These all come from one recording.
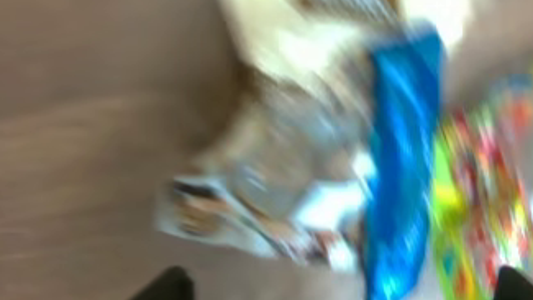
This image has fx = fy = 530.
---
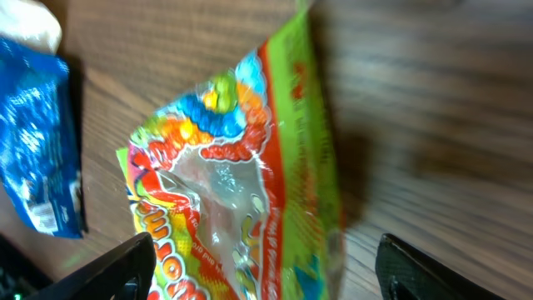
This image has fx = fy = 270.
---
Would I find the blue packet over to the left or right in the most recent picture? left
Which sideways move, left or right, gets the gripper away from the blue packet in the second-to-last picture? left
